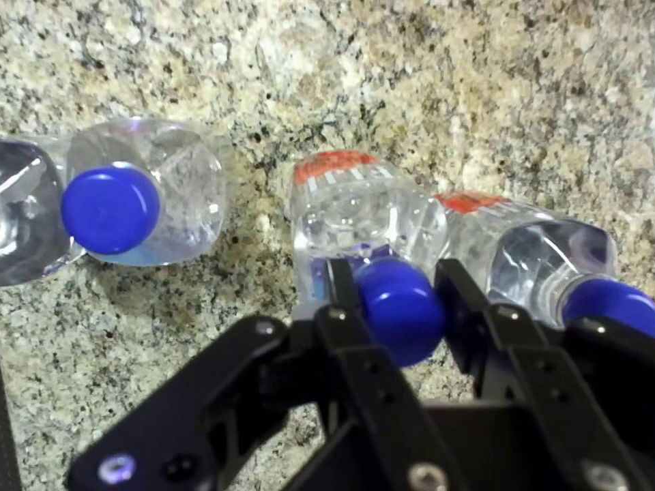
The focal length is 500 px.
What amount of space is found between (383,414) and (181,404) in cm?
3.8

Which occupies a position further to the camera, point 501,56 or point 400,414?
point 501,56

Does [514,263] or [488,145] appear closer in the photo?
[514,263]

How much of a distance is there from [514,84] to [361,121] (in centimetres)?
10.9

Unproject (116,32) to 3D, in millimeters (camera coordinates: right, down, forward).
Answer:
(-135, -136, 315)

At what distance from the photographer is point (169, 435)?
0.283 feet

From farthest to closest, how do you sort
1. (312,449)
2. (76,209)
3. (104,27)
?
(312,449) → (104,27) → (76,209)

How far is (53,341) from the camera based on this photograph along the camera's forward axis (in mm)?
354

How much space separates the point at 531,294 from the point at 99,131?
0.196 m

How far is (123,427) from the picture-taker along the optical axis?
0.088 metres

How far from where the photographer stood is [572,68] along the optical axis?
13.93 inches

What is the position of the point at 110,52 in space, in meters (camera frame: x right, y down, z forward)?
(-0.140, -0.124, 0.317)

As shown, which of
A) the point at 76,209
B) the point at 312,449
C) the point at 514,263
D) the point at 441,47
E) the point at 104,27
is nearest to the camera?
the point at 76,209

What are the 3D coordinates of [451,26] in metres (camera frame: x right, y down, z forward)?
(0.082, -0.146, 0.338)

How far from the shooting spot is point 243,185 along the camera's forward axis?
0.345 m

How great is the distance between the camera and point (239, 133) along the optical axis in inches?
13.27

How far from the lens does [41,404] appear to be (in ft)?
1.190

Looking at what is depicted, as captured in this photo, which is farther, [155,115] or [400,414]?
[155,115]

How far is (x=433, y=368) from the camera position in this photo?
1.288ft

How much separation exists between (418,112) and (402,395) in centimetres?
28.7

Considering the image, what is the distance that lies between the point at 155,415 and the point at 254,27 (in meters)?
0.291

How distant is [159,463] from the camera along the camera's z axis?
0.263ft
